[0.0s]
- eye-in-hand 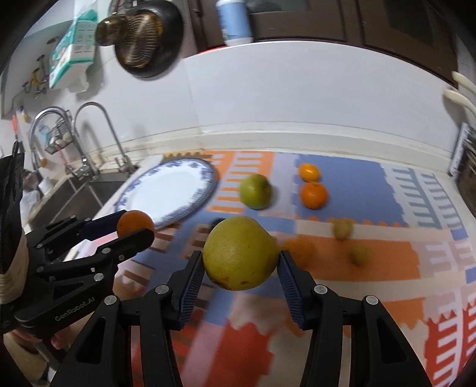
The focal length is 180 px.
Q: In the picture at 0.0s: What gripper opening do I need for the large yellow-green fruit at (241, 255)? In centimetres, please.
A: 4.7 centimetres
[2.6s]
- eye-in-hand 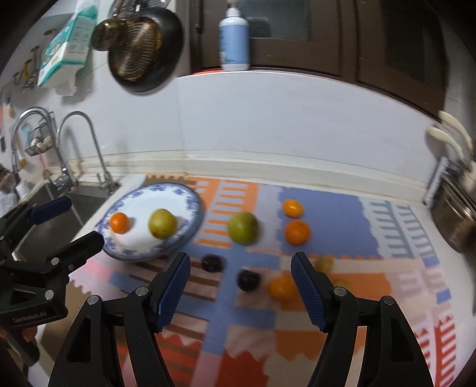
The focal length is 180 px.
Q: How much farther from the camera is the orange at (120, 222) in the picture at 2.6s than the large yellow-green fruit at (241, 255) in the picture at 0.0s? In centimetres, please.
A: 17.8 centimetres
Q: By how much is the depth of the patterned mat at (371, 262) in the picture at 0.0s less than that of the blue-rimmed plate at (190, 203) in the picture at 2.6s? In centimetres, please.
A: 17.4 centimetres
